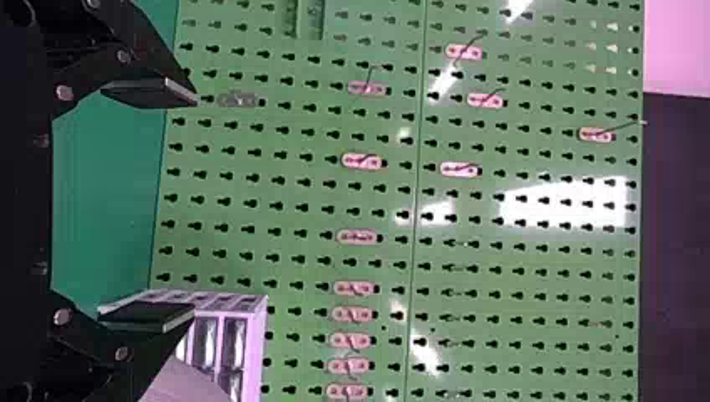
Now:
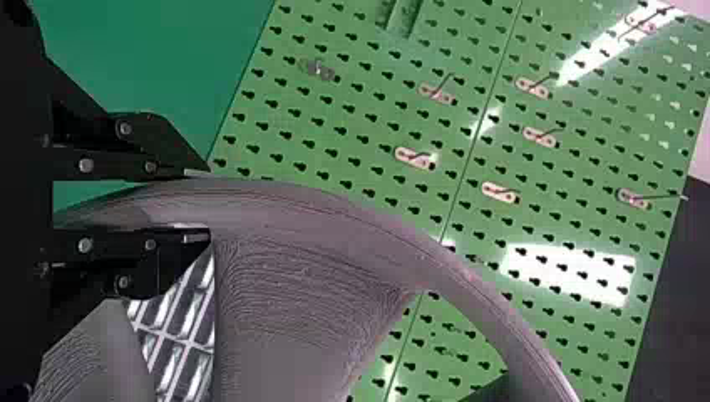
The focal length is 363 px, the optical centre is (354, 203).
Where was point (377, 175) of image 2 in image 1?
[331, 188]
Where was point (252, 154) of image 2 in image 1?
[198, 206]
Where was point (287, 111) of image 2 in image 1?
[220, 151]
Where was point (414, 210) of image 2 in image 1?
[378, 212]
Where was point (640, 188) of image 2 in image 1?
[600, 122]
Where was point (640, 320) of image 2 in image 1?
[634, 253]
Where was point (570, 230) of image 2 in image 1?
[541, 185]
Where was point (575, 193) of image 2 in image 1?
[536, 146]
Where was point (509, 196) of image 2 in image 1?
[471, 170]
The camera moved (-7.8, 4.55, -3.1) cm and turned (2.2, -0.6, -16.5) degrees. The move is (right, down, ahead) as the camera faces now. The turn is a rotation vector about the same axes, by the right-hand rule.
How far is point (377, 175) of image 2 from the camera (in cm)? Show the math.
In image 1: (331, 188)
Lens distortion: small
With the camera's turn undone = (331, 188) rotated by (-2.2, 0.6, 16.5) degrees = (338, 196)
Disparity in x = 338 − 377 = -39 px
Pixels from centre = 338 − 354 = -16 px
Depth = (focal length × move right − pixels from centre × move ahead) / disparity = (363 × (-7.8) − (-16) × (-3.1)) / (-39) = (-2831.4 − 49.6) / (-39) = -2881 / (-39) = 73.9 cm
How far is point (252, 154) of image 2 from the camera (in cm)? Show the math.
In image 1: (198, 206)
Lens distortion: small
With the camera's turn undone = (198, 206) rotated by (-2.2, 0.6, 16.5) degrees = (206, 176)
Disparity in x = 206 − 252 = -46 px
Pixels from centre = 206 − 354 = -148 px
Depth = (focal length × move right − pixels from centre × move ahead) / disparity = (363 × (-7.8) − (-148) × (-3.1)) / (-46) = (-2831.4 − 458.8) / (-46) = -3290.2 / (-46) = 71.5 cm
